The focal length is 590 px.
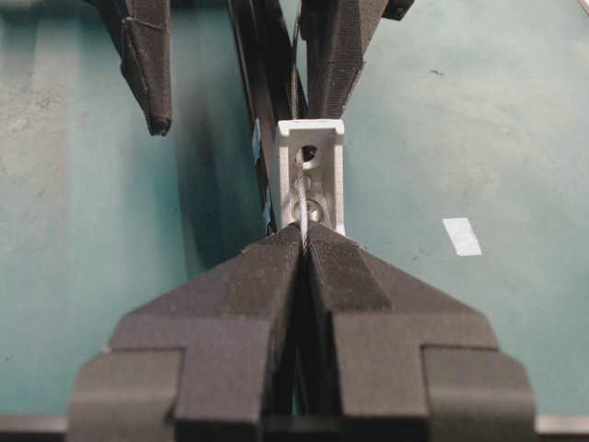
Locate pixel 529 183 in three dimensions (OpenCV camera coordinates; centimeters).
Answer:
(10.3, -1.4, 24.6)

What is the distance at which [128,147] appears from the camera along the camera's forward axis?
23.6 centimetres

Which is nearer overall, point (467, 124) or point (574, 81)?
point (467, 124)

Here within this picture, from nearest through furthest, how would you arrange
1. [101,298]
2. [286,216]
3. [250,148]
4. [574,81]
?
[101,298]
[286,216]
[250,148]
[574,81]

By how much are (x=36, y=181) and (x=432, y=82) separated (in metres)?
0.182

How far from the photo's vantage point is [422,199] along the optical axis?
23.5cm

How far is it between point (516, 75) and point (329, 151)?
0.165 metres

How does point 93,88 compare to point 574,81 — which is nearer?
point 93,88

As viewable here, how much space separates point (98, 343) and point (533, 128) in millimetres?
216

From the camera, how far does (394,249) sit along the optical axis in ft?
0.717

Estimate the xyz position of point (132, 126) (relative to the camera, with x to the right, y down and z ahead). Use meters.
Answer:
(-0.063, -0.038, 0.243)

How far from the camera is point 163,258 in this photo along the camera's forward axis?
0.510 ft

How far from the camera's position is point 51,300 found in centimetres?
10.6

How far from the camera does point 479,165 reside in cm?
25.0

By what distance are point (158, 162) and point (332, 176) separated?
0.089 metres

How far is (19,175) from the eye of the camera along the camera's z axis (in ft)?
0.730

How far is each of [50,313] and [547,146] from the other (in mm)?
230

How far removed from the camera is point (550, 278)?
217 millimetres

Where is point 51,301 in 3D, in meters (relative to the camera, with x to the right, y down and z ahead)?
(-0.042, 0.015, 0.105)

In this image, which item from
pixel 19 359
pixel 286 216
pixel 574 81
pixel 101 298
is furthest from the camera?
pixel 574 81

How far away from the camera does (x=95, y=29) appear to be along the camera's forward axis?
28.0 centimetres

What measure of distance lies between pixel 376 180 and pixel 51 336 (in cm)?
16.6

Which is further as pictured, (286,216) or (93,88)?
(93,88)
